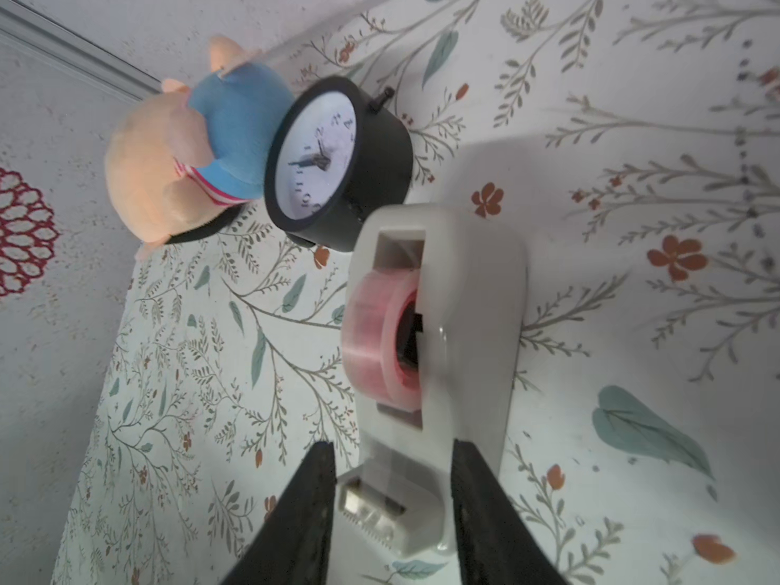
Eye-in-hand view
From the hand's current position, the tape dispenser located at (436, 291) is to the right.
Along its own axes, the gripper should go toward the pink-cored roll located at (381, 377) by 0.4 centimeters to the left and 0.8 centimeters up.
The tape dispenser located at (436, 291) is at a depth of 11.6 centimeters.
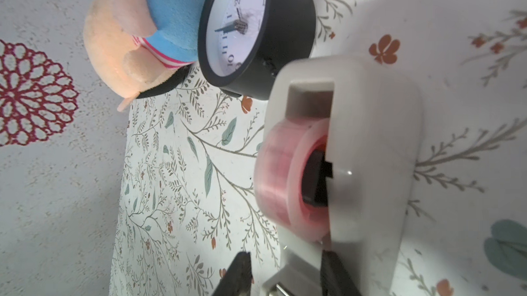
Along its own axes, the gripper should go toward the pink-cored roll located at (298, 136) by 0.4 centimeters to the right and 5.3 centimeters up.
The pink-cored roll located at (298, 136) is at a depth of 8.0 centimeters.
